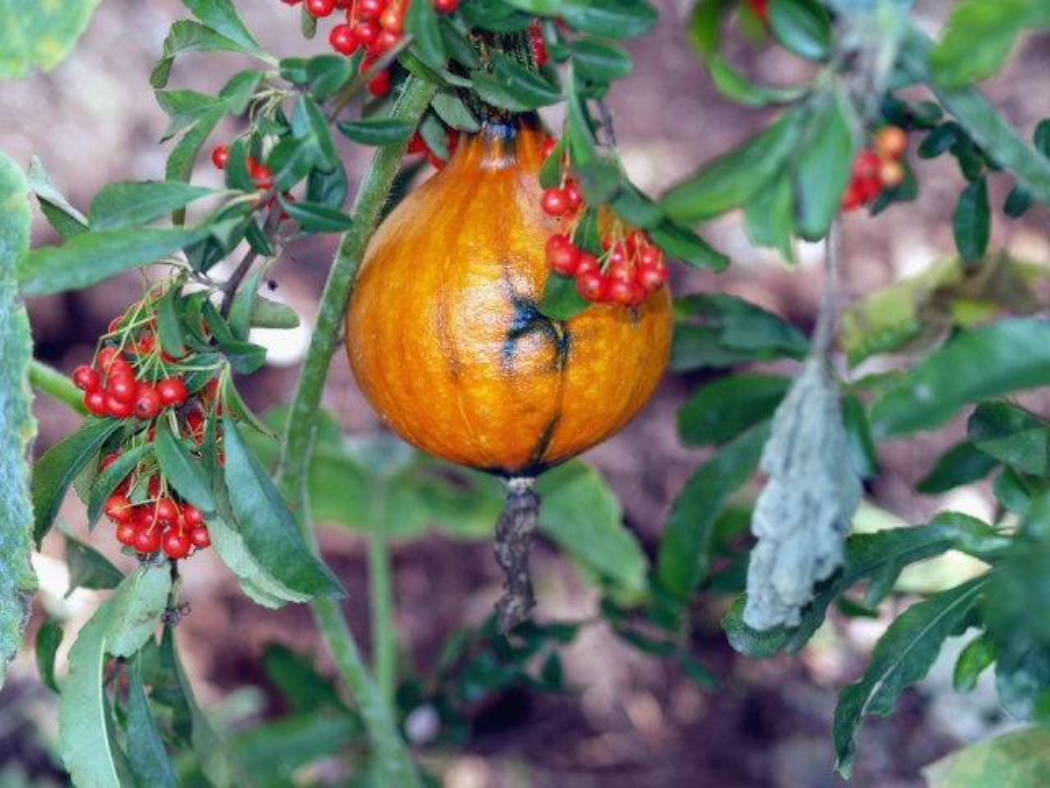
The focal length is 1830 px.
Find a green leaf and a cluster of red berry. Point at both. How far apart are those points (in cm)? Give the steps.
Green leaf: at (901, 662), depth: about 51.9 cm
Cluster of red berry: at (617, 256), depth: about 49.8 cm
Offset in the image plane: about 13.9 cm
Depth offset = 51.9 - 49.8 = 2.1 cm
Distance = sqrt(offset in the image plane^2 + depth offset^2) = sqrt(13.9^2 + 2.1^2) = 14.1 cm
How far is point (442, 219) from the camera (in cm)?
51.9
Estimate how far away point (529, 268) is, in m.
0.512
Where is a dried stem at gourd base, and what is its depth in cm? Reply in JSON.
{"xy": [515, 550], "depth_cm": 56.9}
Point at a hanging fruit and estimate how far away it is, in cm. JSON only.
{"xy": [494, 332], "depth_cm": 51.3}
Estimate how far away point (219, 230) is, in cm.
46.5
